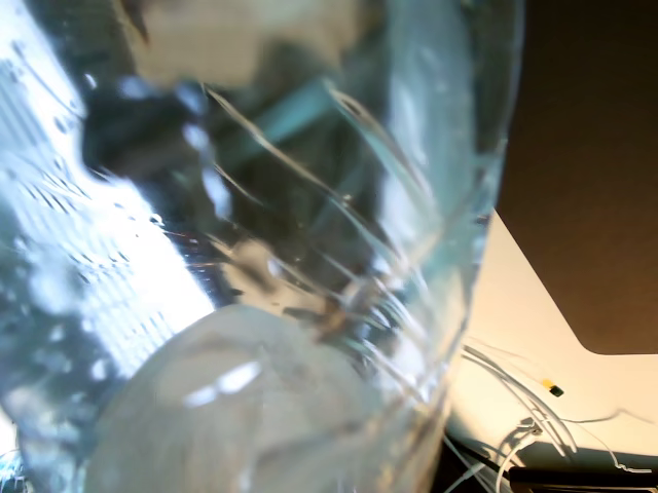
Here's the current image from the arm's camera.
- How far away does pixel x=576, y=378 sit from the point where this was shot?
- Approx. 236 millimeters
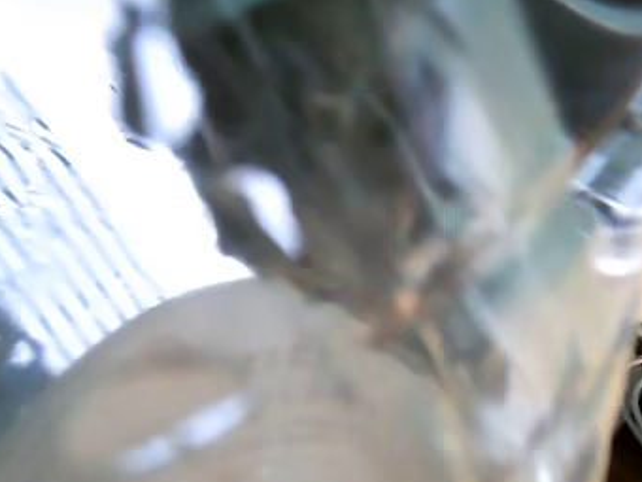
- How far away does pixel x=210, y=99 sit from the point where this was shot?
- Approx. 206 millimeters
